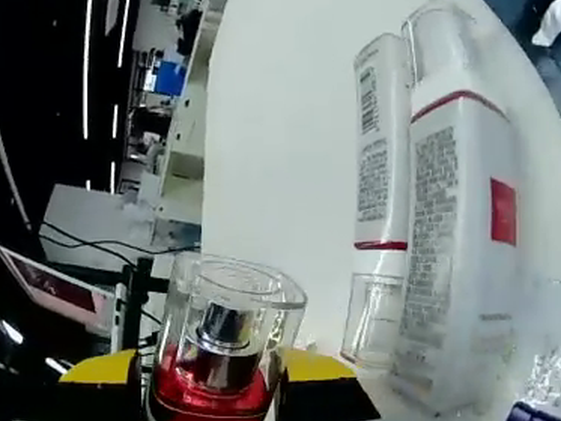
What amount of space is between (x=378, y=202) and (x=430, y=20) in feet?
0.214

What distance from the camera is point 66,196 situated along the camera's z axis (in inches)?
158.91

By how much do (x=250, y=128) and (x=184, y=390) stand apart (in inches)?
13.08

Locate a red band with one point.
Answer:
(460, 95)

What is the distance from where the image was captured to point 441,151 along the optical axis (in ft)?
0.257

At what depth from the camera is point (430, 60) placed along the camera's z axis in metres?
0.083

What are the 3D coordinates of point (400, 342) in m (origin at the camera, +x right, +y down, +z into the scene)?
(0.038, 0.038, 0.085)

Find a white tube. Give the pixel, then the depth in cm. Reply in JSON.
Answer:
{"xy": [381, 175], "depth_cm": 10.5}

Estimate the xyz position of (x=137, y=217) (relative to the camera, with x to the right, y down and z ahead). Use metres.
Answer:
(-1.723, 0.083, 3.574)

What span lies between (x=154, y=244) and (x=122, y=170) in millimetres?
2056

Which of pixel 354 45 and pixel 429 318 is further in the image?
pixel 354 45

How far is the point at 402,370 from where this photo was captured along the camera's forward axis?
0.081m

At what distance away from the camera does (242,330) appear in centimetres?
8.0

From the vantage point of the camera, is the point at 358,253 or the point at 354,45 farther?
the point at 354,45

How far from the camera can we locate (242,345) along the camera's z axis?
80 mm

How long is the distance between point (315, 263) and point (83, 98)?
17.821ft

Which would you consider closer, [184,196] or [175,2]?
[184,196]

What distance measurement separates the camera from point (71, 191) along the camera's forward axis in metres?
4.111

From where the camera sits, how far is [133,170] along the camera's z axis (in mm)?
5246
